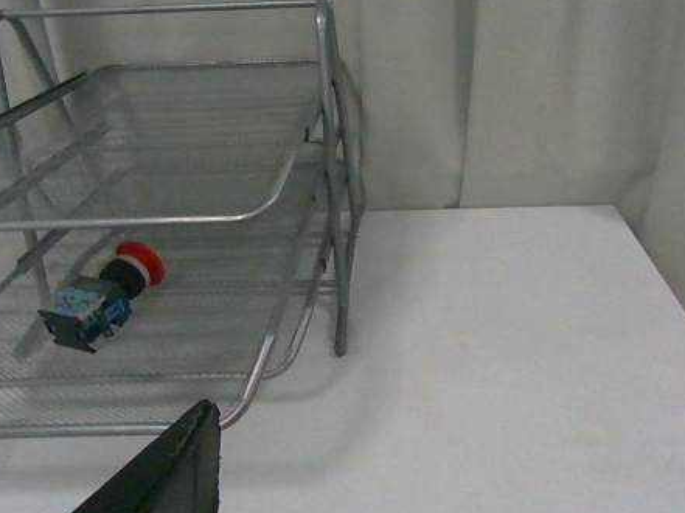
**Question:** Which object lies further away from the lens, the point at [143, 501] or the point at [609, 498]?
**Answer:** The point at [609, 498], I'd say.

**Question:** Give the pixel coordinates of the button.
**Answer:** [97, 297]

**Question:** Camera-to-point at [656, 434] range?
**Answer:** It's roughly 42.0 cm from the lens.

**Question:** Locate a rack and estimate the distance from the camera (cm).
**Answer:** [337, 181], 55.7 cm

